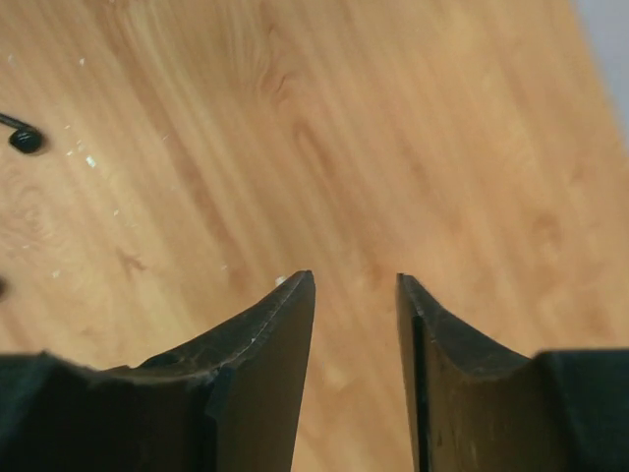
Figure out whether the black earbud seen at x=26, y=138 lies left or right of the hand. Answer: I'm going with left.
how far ahead of the gripper tips is the black earbud seen at x=26, y=138 along its axis
A rough figure will do. Answer: Approximately 137 millimeters.
